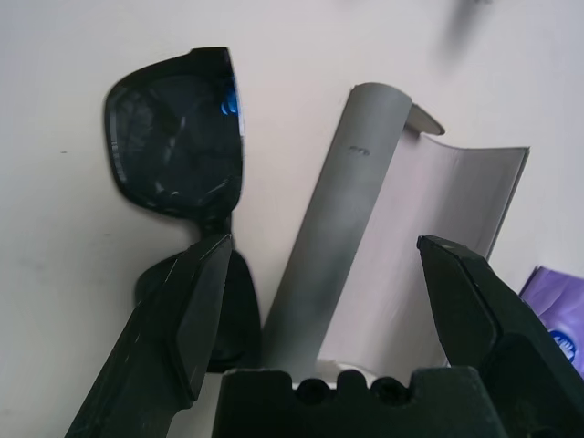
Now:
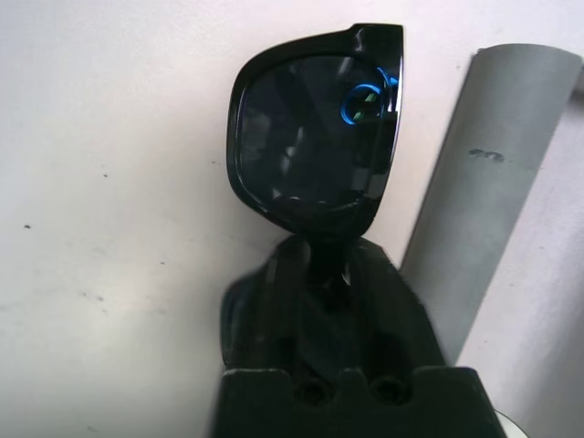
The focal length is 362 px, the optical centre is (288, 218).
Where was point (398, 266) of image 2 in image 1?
[296, 235]
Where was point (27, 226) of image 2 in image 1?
out of view
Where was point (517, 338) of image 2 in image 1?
[377, 301]
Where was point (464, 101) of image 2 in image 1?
[344, 116]
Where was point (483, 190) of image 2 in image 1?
[356, 174]
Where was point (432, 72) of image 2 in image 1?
[325, 92]
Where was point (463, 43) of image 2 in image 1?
[345, 76]
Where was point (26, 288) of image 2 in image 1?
out of view
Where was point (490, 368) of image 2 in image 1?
[359, 325]
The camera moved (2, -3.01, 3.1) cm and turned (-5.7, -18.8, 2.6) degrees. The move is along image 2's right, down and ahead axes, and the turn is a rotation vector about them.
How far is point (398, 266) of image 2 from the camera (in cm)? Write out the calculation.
Same point in image 1: (296, 235)
Lens distortion: small
Corrected for the turn = (296, 235) rotated by (5.7, 18.8, -2.6) degrees = (420, 195)
Parallax in y = 195 - 266 = -71 px
Pixels from centre = 195 - 218 = -23 px
Depth = (focal length * move down - pixels from centre * move ahead) / parallax = (362 * (-3.01) - (-23) * 3.1) / (-71) = (-1089.62 - (-71.3)) / (-71) = -1018.32 / (-71) = 14.3 cm
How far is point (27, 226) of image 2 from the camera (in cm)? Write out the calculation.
Same point in image 1: out of view, so can't triangulate
Estimated depth ≈ 11.6 cm
